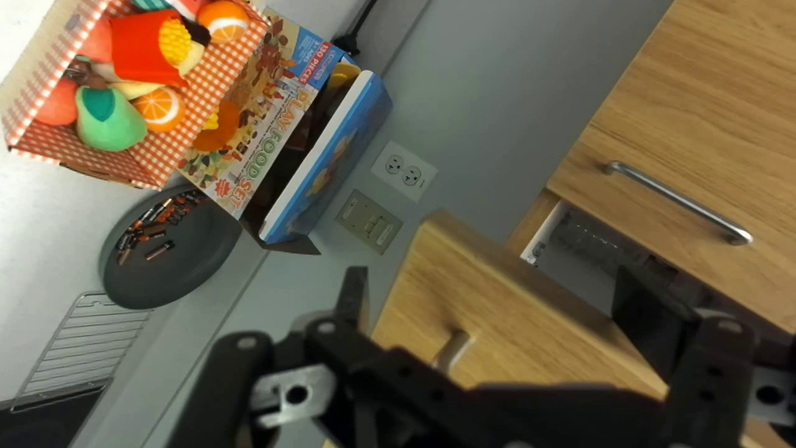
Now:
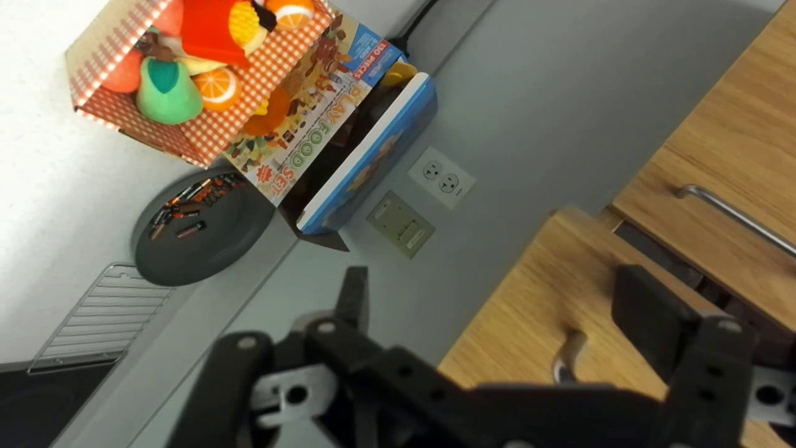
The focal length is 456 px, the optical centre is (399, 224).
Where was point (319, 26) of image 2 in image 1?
[256, 35]
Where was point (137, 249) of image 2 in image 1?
[105, 276]
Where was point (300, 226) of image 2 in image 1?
[262, 237]
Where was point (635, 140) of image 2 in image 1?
[588, 114]
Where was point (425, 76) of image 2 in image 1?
[370, 74]
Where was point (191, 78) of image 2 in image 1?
[131, 102]
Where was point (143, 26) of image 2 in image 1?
[66, 58]
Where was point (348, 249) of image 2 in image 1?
[319, 252]
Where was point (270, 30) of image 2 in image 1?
[206, 44]
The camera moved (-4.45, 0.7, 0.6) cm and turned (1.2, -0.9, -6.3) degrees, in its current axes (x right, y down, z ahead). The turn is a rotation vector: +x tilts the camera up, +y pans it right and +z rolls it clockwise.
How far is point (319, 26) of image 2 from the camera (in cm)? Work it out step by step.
In image 1: (256, 35)
Lens distortion: small
Corrected for the turn = (256, 35) rotated by (-1.2, 0.9, 6.3) degrees = (286, 33)
Shift in x = 286 − 319 = -33 px
Pixels from centre = 286 − 399 = -113 px
Depth = (focal length × move right − pixels from centre × move ahead) / shift = (456 × (-4.45) − (-113) × 0.6) / (-33) = (-2029.2 − (-67.8)) / (-33) = -1961.4 / (-33) = 59.4 cm
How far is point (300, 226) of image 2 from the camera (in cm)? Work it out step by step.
In image 1: (262, 237)
Lens distortion: small
Corrected for the turn = (262, 237) rotated by (-1.2, 0.9, 6.3) degrees = (269, 232)
Shift in x = 269 − 300 = -31 px
Pixels from centre = 269 − 399 = -130 px
Depth = (focal length × move right − pixels from centre × move ahead) / shift = (456 × (-4.45) − (-130) × 0.6) / (-31) = (-2029.2 − (-78)) / (-31) = -1951.2 / (-31) = 62.9 cm
